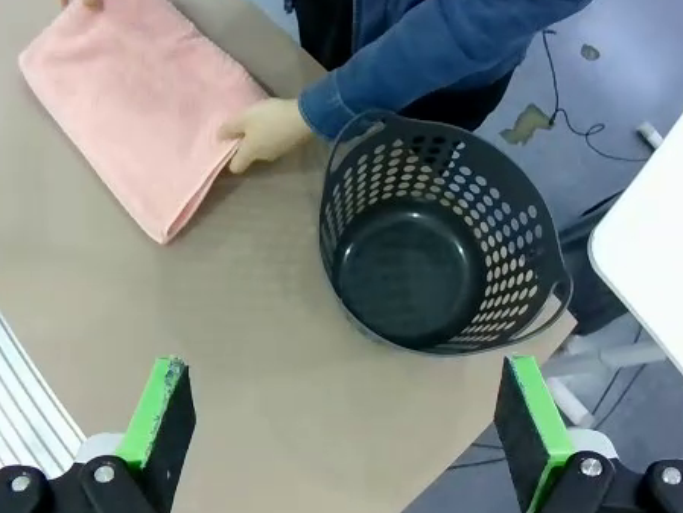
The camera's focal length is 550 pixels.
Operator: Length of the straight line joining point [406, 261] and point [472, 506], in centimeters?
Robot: 110.8 centimeters
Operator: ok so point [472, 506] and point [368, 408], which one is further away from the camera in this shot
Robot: Point [472, 506]
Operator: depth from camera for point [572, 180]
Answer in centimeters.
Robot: 176.5 centimeters
